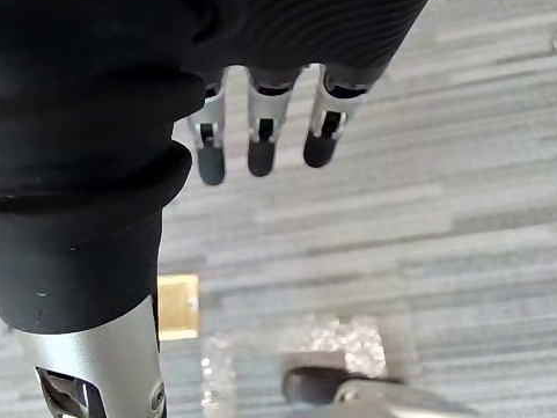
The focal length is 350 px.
### From where the camera sits, does the point at (335, 284) lie nearer than the point at (251, 21)? Return a boolean.
False

### Distance between the point at (446, 151) and the brass plate near (178, 308) please
Measure in centimeters. Just the number.
56

### What's the camera depth reading for the brass plate near (178, 308) in centimeters? Just the number.
61

